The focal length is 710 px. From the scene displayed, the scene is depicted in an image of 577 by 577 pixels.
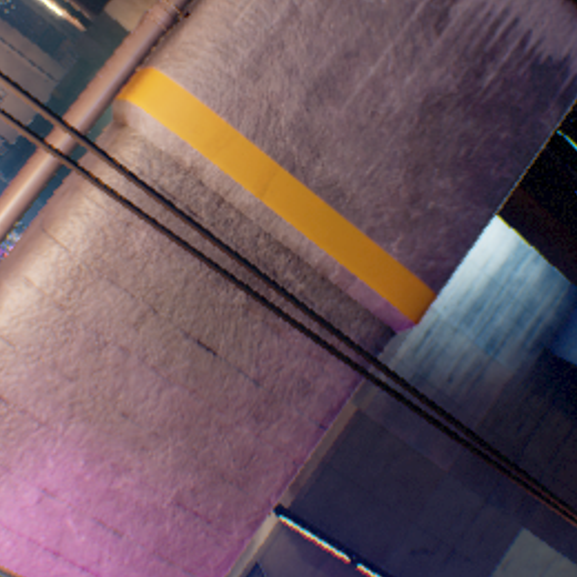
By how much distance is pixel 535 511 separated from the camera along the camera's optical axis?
20.7m

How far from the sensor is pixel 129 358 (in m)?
5.70

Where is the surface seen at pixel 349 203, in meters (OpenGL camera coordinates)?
(0.50, 0.75, -5.93)

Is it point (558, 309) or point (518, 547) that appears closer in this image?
point (558, 309)

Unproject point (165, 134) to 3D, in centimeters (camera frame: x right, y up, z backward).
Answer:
(-96, 120, -530)

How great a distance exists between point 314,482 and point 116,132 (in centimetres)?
1384

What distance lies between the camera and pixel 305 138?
222 inches

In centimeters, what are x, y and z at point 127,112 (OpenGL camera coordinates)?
(-128, 140, -538)

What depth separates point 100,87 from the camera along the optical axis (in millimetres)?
5433

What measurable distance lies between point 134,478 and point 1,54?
42.9 meters

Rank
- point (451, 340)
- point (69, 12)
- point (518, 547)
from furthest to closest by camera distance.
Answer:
point (69, 12) → point (518, 547) → point (451, 340)

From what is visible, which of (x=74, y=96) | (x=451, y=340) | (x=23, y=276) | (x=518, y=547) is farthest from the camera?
(x=74, y=96)

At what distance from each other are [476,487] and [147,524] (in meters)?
15.2

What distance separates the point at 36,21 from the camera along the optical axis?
42473 millimetres

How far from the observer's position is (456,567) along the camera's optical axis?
2017 centimetres

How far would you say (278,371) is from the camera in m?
6.18

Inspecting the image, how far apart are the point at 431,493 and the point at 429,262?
1417 cm

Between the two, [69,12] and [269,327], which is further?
[69,12]

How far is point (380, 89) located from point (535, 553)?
18.4 m

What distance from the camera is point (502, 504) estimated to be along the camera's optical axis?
2021 cm

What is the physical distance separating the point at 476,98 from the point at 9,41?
4264cm

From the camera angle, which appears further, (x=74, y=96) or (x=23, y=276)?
(x=74, y=96)

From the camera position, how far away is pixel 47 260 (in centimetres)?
534
